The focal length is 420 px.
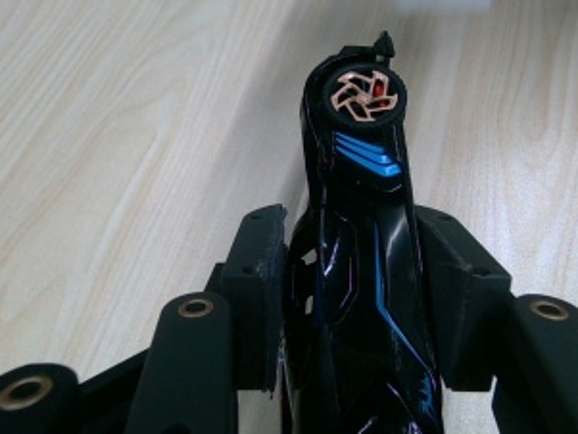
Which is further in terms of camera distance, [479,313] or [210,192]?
[210,192]

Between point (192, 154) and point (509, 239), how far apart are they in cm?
13.2

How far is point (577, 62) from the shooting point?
0.174m

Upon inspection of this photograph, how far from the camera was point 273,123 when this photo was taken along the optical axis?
185mm

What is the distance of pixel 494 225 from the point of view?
0.151 metres

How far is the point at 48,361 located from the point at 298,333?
0.120 m

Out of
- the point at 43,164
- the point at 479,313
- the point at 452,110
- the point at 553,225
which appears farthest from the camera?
the point at 43,164

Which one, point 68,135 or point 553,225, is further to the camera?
point 68,135

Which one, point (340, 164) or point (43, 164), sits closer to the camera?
point (340, 164)

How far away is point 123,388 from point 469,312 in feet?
0.188

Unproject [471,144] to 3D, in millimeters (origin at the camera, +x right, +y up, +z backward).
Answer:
(74, 29, -166)

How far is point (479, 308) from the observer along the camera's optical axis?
0.226 feet

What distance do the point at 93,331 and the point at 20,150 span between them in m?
0.100

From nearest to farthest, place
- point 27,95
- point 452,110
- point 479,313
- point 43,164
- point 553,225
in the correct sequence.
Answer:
point 479,313
point 553,225
point 452,110
point 43,164
point 27,95

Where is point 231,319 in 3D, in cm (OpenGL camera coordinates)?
(-0.9, -1.6, -6.7)

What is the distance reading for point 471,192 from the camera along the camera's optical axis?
0.515ft

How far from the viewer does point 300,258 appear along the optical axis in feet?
0.277

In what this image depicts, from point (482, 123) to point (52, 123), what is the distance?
0.647 feet

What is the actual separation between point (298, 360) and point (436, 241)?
35 mm

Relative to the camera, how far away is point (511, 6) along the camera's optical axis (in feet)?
0.633

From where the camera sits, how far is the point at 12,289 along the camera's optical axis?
17.0cm

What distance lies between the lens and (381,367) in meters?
0.071

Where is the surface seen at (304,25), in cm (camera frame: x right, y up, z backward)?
(0.8, 9.6, -20.7)
